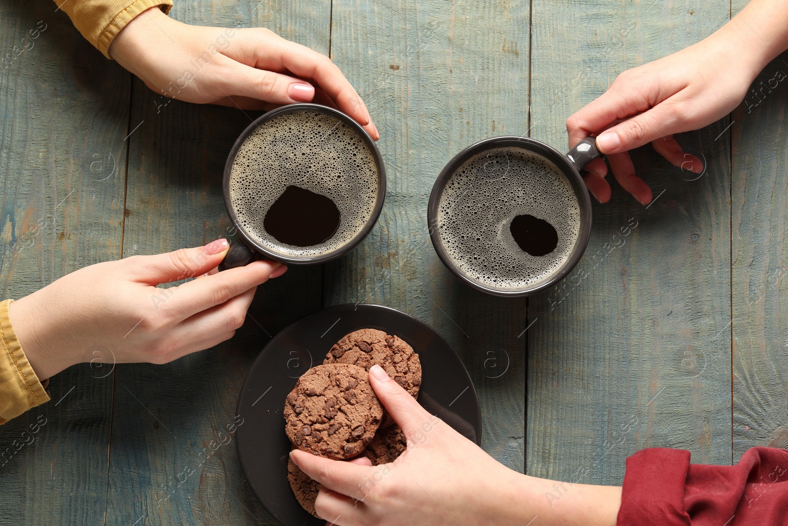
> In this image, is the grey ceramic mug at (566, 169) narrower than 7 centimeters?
nope
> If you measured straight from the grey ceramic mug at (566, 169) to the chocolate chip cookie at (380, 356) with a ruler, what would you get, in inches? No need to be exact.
6
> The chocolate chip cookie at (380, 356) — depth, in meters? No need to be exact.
0.42
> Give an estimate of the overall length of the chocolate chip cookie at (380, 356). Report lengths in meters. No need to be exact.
0.06
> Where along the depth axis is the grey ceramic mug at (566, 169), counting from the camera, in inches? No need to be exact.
16
